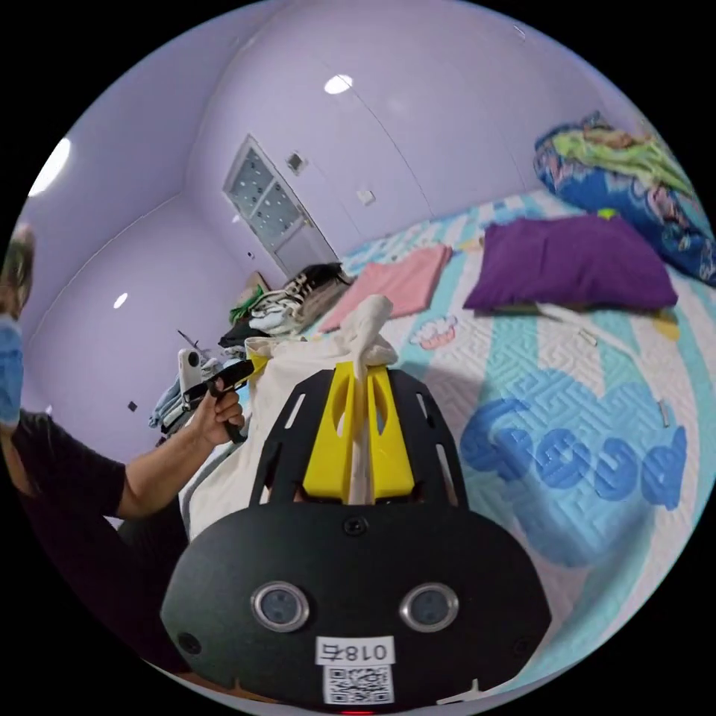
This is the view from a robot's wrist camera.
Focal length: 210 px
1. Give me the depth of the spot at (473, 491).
Approximately 14.7 cm.
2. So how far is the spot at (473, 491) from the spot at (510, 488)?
Approximately 3.2 cm.
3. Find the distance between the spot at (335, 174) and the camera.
Approximately 112.1 cm.
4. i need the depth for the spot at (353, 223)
Approximately 139.0 cm.
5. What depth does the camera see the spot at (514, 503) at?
Approximately 11.9 cm.
